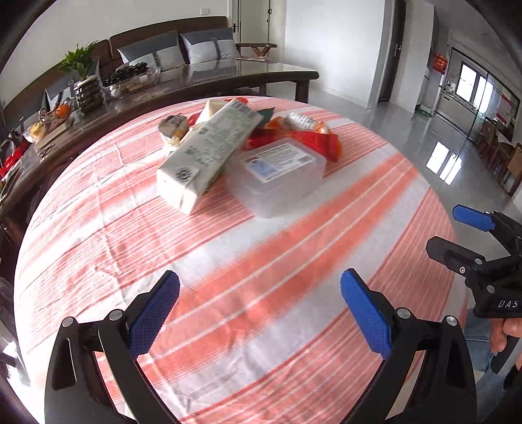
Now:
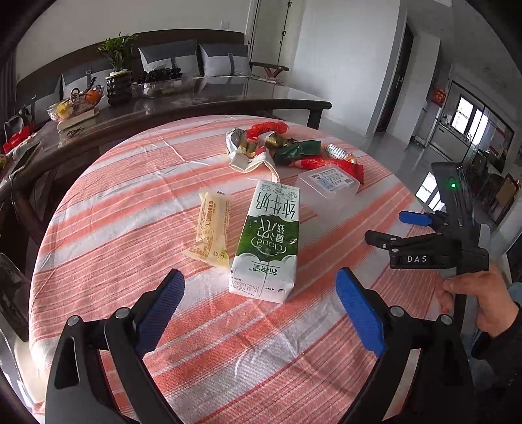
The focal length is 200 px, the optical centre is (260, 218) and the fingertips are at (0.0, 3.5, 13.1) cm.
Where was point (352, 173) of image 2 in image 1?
[319, 147]
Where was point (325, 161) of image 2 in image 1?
[278, 136]
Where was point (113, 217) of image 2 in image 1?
[55, 238]
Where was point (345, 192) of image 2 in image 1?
[301, 176]
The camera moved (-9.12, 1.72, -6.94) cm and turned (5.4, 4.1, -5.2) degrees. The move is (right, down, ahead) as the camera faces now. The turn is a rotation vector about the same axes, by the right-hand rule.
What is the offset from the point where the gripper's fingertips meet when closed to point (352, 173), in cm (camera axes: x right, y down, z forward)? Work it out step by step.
Same point in image 1: (319, 147)
Lens distortion: too large to triangulate
Depth by eye ≈ 29.7 cm
Right of the camera ≈ 15.1 cm
Down from the camera ≈ -7.3 cm
Offset = (right, down, depth) - fingertips = (15.1, -7.3, 29.7) - (0.0, 3.5, 13.1) = (15.1, -10.8, 16.6) cm
Between the fingers? no
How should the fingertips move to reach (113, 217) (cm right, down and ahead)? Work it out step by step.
Same point in image 1: (55, 238)
Lens distortion: too large to triangulate
Depth by eye ≈ 19.7 cm
Right of the camera ≈ -18.1 cm
Down from the camera ≈ -0.1 cm
Offset = (right, down, depth) - fingertips = (-18.1, -0.1, 19.7) - (0.0, 3.5, 13.1) = (-18.1, -3.6, 6.6) cm
Between the fingers? no
